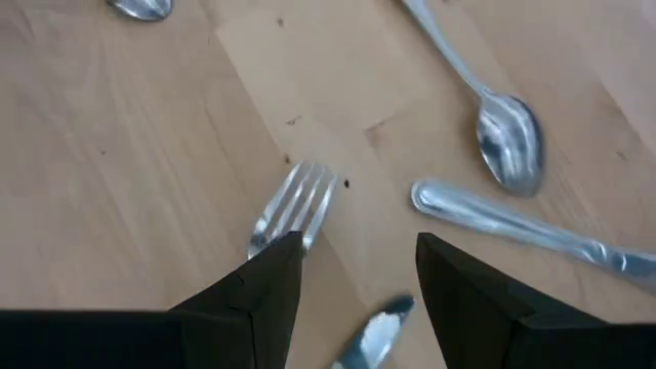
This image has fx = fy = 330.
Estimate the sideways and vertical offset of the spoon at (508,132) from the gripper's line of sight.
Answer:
Right 8.5cm / up 2.0cm
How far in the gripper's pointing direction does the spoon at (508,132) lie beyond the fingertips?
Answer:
8.1cm
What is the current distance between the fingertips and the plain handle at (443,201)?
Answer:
8.4cm
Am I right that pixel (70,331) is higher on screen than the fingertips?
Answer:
No
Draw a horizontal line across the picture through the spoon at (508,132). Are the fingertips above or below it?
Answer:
Below
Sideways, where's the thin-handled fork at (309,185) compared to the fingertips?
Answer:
Left 2.2cm
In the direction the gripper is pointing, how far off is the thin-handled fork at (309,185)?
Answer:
7.2cm
